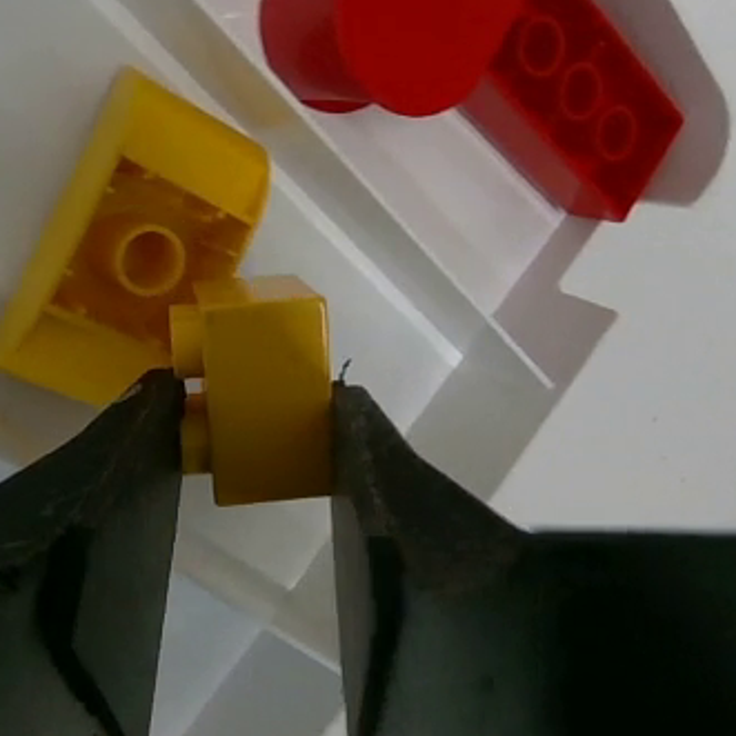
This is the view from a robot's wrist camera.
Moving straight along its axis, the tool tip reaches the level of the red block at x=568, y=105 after 80 mm.
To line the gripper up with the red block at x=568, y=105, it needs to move 69 mm to the right.
